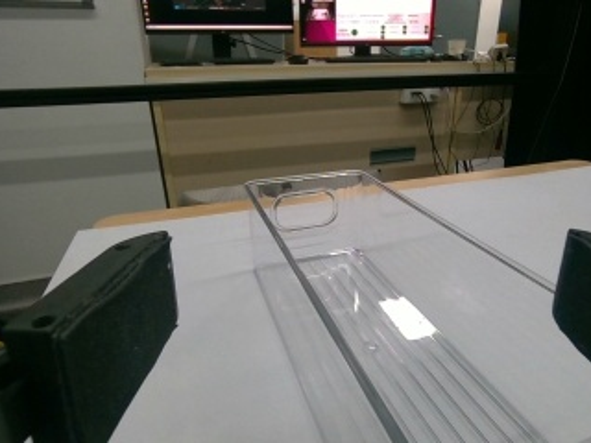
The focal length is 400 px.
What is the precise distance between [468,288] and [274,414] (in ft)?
0.402

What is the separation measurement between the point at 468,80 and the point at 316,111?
1.774ft

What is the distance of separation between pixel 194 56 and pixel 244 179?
86.4 cm

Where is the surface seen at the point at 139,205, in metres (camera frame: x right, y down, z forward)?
(-0.545, -0.055, 1.439)

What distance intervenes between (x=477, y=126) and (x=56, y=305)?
6.164 feet

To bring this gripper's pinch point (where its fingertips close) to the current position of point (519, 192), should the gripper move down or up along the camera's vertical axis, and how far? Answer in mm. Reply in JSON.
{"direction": "up", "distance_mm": 43}

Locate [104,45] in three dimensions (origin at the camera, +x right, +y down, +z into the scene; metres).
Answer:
(-0.565, -0.523, 1.218)

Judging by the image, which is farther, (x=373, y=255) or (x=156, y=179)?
(x=156, y=179)

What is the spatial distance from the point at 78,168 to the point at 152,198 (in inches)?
9.54

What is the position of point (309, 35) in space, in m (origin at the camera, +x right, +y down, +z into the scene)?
(0.063, -0.827, 1.779)

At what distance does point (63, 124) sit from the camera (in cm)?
128.1

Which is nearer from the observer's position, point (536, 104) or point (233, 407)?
point (233, 407)

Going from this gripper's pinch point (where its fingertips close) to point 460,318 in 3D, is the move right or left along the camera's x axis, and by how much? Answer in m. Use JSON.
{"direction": "right", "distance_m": 0.081}

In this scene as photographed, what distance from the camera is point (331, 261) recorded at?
0.338 meters

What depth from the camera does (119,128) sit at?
1327 mm

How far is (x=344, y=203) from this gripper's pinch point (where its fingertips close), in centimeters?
22.5

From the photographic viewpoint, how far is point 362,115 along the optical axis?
156.0 centimetres

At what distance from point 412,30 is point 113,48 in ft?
4.136

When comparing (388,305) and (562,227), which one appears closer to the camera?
(388,305)

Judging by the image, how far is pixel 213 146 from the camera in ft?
4.820

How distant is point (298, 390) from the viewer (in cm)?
21.4

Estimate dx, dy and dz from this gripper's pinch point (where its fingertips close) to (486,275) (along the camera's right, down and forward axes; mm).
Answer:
(80, 20, 85)

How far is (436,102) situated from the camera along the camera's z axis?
160.0 cm

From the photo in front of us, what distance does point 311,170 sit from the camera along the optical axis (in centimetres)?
160.9

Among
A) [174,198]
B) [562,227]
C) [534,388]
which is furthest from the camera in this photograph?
[174,198]

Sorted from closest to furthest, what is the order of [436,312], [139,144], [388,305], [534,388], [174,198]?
[534,388]
[436,312]
[388,305]
[139,144]
[174,198]

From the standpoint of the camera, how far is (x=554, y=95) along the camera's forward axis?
1.337 meters
